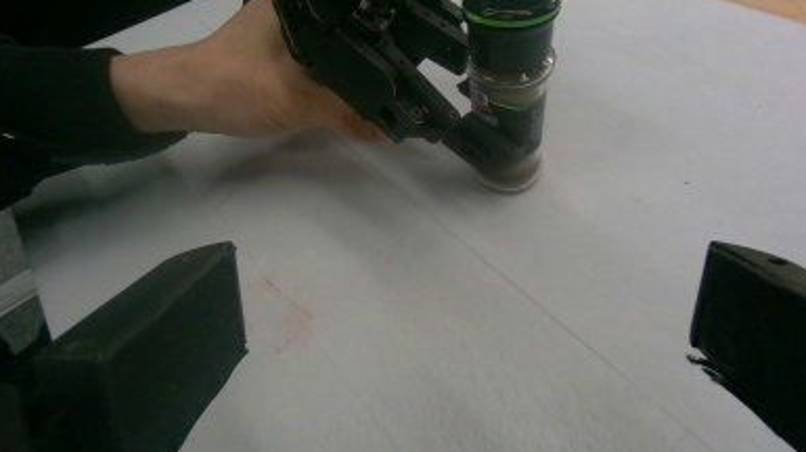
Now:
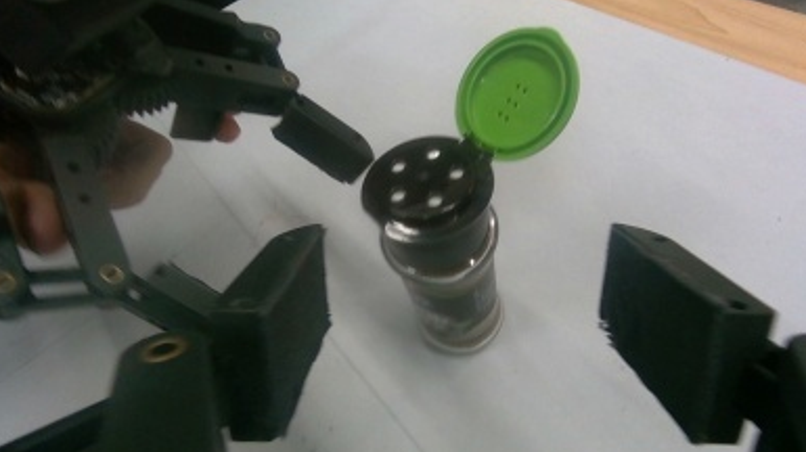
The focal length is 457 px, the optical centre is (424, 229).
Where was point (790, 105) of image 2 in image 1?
[770, 31]
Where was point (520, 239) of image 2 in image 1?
[552, 120]
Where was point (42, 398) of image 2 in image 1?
[147, 233]
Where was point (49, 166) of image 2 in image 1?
moved
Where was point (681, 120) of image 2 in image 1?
[682, 42]
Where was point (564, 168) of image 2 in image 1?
[587, 74]
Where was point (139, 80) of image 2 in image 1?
moved
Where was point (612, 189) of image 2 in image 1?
[627, 87]
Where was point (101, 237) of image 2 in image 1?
moved
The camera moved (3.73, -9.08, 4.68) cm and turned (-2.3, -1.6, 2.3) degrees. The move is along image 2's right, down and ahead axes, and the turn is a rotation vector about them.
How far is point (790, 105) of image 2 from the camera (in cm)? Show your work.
Match in image 1: (770, 31)
Lens distortion: small
Without the rotation = (770, 31) rotated by (2.3, 1.6, -2.3) degrees = (789, -11)
Disparity in y = -11 - 105 = -116 px
Pixels from centre = -11 - 229 = -240 px
Depth = (focal length × move down - pixels from centre × move ahead) / disparity = (457 × (-9.08) - (-240) × 4.68) / (-116) = (-4149.56 - (-1123.2)) / (-116) = -3026.36 / (-116) = 26.1 cm
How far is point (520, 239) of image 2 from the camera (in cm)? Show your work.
Match in image 1: (552, 120)
Lens distortion: small
Without the rotation = (552, 120) rotated by (2.3, 1.6, -2.3) degrees = (562, 94)
Disparity in y = 94 - 239 = -145 px
Pixels from centre = 94 - 229 = -135 px
Depth = (focal length × move down - pixels from centre × move ahead) / disparity = (457 × (-9.08) - (-135) × 4.68) / (-145) = (-4149.56 - (-631.8)) / (-145) = -3517.76 / (-145) = 24.3 cm
